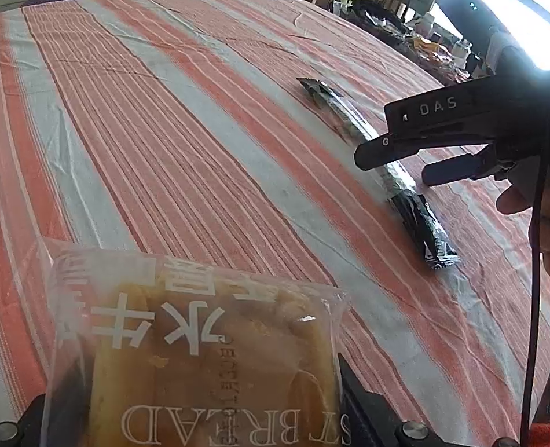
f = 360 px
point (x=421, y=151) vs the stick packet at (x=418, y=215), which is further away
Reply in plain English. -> My answer is point (x=421, y=151).
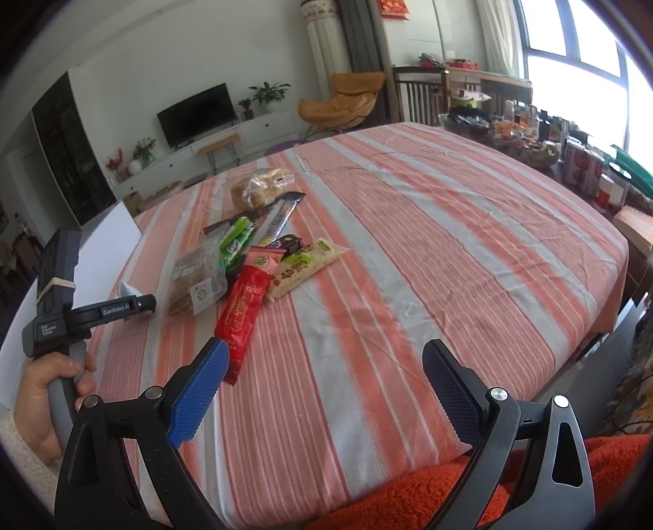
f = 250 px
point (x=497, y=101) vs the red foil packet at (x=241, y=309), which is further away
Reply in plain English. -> My answer is point (x=497, y=101).
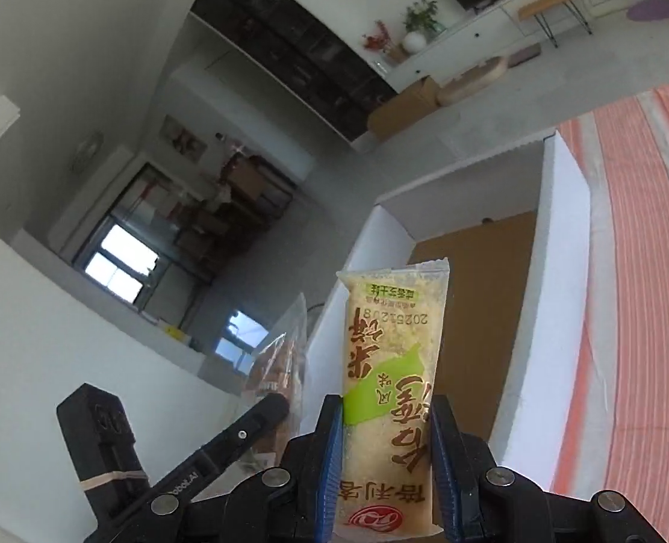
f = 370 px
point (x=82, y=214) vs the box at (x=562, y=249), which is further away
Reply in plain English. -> My answer is point (x=82, y=214).
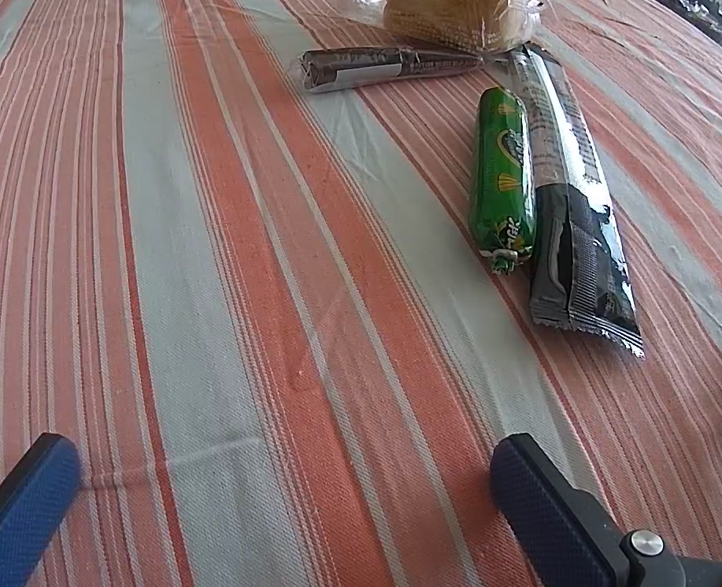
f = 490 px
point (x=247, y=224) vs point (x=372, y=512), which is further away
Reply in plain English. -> My answer is point (x=247, y=224).
